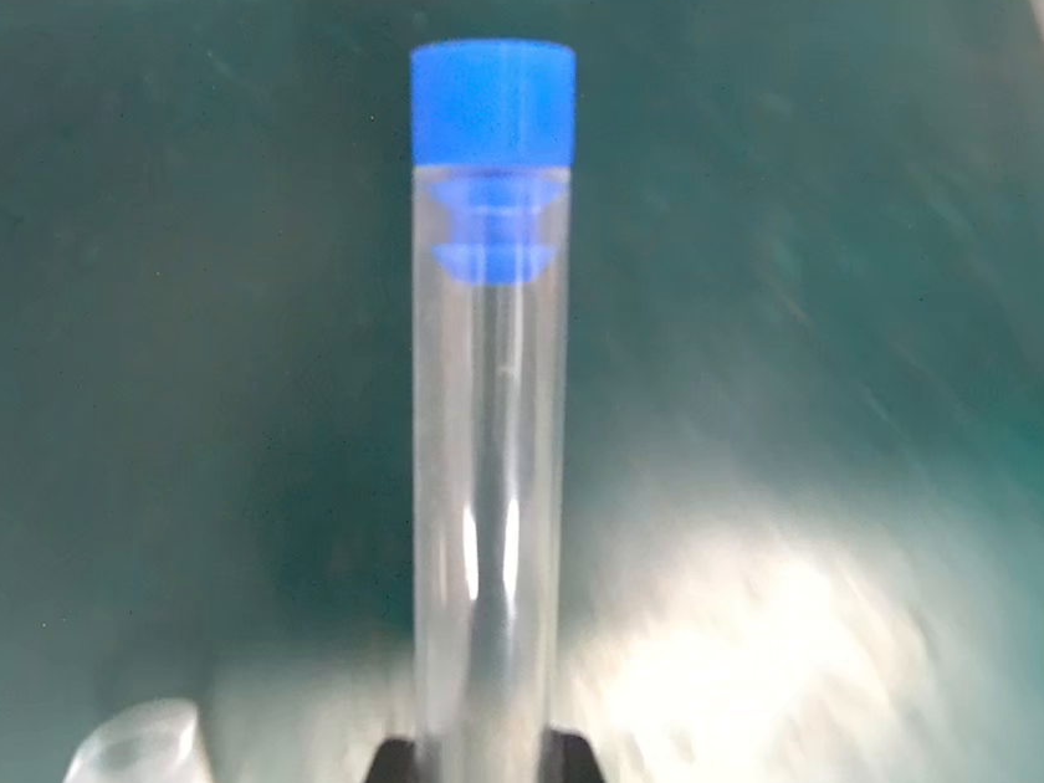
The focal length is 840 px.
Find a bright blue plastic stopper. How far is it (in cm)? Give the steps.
Location: (486, 90)
Edge pixels: (412, 104), (573, 104)
Apparent size = 573 - 412 = 161 px
Physical size ≈ 1.6 cm
Distance from the camera = focal length × physical size / apparent size = 840 × 1.6 / 161 = 8.3 cm
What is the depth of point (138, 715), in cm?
10.9
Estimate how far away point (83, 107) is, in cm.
9.9
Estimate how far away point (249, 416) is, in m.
0.10
